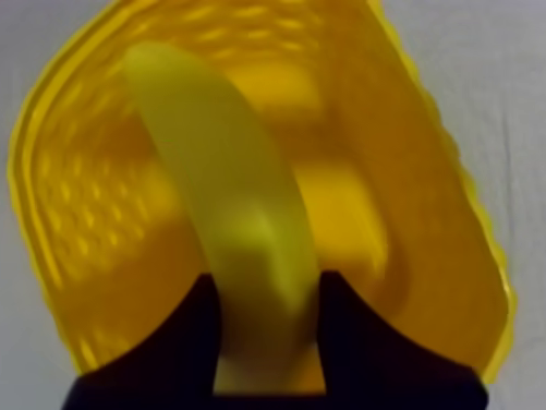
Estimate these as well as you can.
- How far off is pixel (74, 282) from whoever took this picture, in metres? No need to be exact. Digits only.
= 0.20
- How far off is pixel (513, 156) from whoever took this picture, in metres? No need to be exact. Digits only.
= 0.24
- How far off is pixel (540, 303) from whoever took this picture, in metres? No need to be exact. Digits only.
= 0.23
